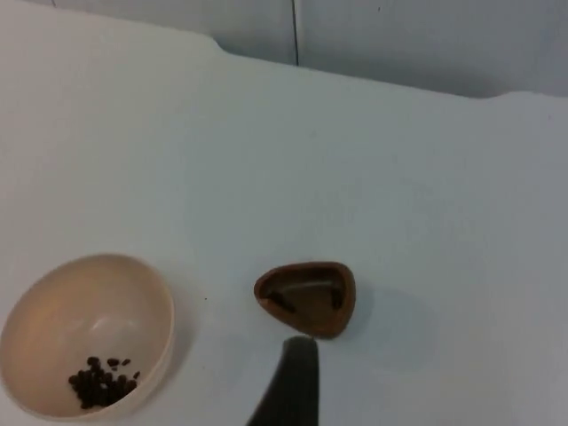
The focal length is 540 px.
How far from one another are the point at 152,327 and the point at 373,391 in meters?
0.206

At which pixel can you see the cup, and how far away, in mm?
[306,297], 502 mm

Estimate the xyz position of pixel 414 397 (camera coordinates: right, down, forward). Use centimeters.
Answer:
(11.0, 14.0, 45.3)

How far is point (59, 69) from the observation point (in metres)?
0.749

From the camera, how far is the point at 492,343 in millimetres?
474

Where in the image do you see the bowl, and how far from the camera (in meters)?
(86, 334), 0.501 meters

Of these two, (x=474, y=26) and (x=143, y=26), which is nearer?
(x=474, y=26)

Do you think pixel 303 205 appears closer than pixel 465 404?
No

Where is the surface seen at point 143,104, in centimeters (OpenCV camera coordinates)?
(-17.8, -15.9, 69.5)

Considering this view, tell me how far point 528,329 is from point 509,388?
2.31 inches

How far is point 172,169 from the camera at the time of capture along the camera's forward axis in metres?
0.626

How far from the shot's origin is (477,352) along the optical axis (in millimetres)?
470

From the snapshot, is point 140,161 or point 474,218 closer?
point 474,218

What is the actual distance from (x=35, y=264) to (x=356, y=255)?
330 millimetres

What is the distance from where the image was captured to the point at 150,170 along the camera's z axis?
628mm

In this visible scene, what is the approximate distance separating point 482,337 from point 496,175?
191 millimetres

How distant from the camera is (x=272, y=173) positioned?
1.999ft

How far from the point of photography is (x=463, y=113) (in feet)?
2.092

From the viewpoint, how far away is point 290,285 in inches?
19.93
